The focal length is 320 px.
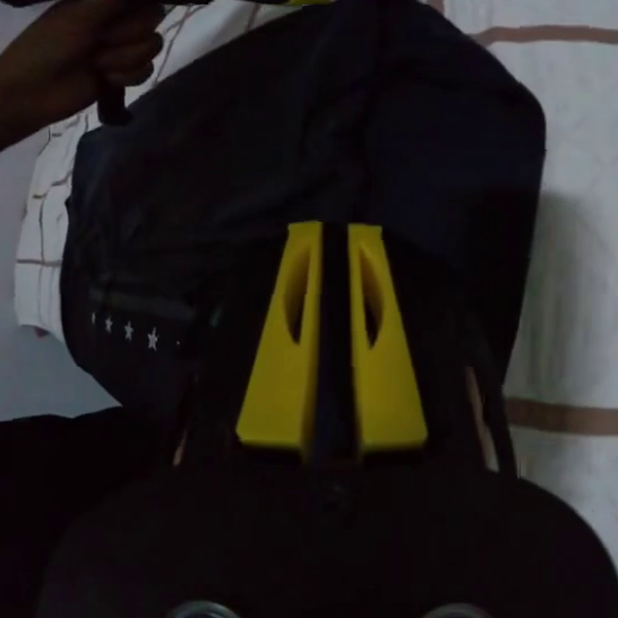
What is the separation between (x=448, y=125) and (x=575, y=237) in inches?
4.44

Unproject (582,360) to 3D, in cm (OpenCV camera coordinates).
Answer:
(16.0, 3.6, 14.3)

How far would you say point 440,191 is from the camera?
185 millimetres

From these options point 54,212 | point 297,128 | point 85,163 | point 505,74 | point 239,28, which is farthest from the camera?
point 54,212

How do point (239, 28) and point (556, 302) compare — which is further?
point (239, 28)

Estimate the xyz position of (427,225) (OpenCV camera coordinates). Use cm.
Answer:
(7.7, -5.3, 19.1)

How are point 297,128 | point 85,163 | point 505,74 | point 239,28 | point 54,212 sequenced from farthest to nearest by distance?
point 54,212
point 85,163
point 239,28
point 297,128
point 505,74

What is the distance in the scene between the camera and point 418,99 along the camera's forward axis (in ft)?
0.624

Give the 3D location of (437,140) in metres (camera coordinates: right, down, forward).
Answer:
(0.087, -0.114, 0.185)

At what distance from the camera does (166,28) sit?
489 mm

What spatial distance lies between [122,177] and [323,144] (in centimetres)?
40.5

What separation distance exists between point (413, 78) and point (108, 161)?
1.810ft

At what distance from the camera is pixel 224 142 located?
320mm

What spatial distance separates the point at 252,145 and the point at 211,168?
6.8cm

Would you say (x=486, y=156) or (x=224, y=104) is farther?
(x=224, y=104)

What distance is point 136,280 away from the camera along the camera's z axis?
1.364 feet

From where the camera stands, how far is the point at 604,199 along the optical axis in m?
0.132

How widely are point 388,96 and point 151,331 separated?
381 mm

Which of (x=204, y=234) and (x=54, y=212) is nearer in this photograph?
(x=204, y=234)

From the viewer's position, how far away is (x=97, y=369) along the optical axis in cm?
53.5

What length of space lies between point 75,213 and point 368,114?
0.669 meters

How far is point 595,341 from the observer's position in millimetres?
139

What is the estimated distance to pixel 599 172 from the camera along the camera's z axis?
0.132m
